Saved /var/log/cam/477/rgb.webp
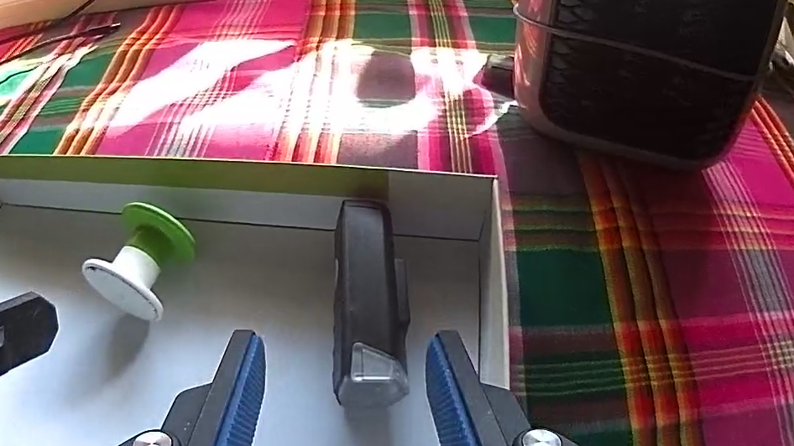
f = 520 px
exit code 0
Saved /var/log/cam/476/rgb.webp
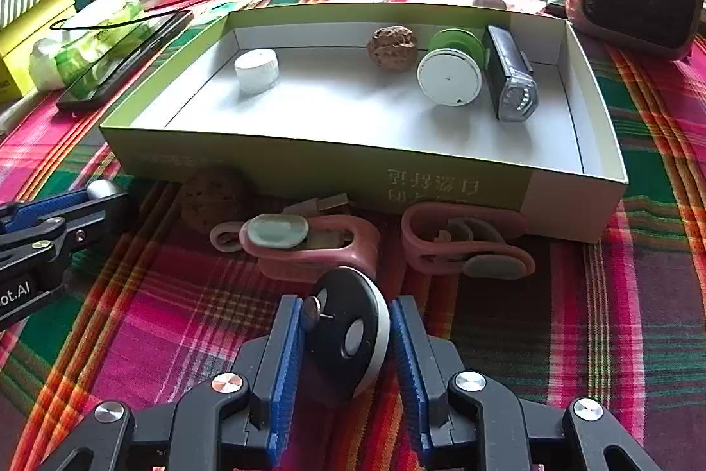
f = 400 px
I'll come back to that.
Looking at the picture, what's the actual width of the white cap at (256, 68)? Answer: 2.7 centimetres
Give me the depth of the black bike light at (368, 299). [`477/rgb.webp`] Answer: 15.2 centimetres
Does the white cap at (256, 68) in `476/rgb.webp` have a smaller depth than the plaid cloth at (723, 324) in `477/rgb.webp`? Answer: no
